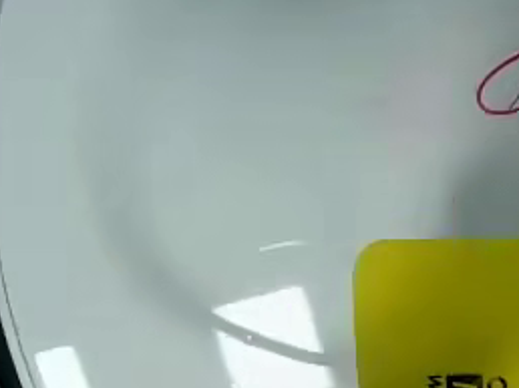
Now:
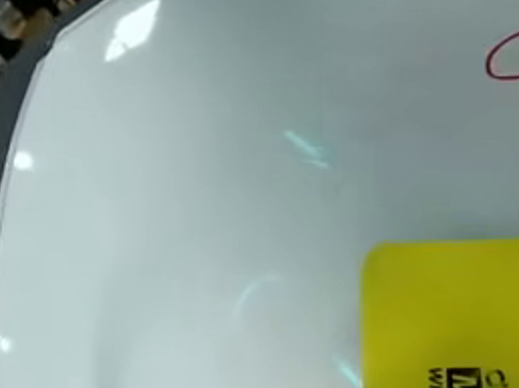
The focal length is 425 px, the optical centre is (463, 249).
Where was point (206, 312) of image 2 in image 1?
[236, 11]
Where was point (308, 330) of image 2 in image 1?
[325, 1]
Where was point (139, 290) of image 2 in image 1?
[169, 20]
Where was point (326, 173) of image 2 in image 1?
out of view
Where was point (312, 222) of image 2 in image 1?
out of view
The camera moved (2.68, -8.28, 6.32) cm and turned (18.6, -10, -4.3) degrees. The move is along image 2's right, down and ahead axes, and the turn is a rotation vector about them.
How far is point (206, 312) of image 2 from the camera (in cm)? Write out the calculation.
Match in image 1: (236, 11)
Lens distortion: too large to triangulate
Depth ≈ 13.5 cm
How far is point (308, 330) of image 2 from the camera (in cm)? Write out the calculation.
Match in image 1: (325, 1)
Lens distortion: too large to triangulate
Depth ≈ 13.1 cm
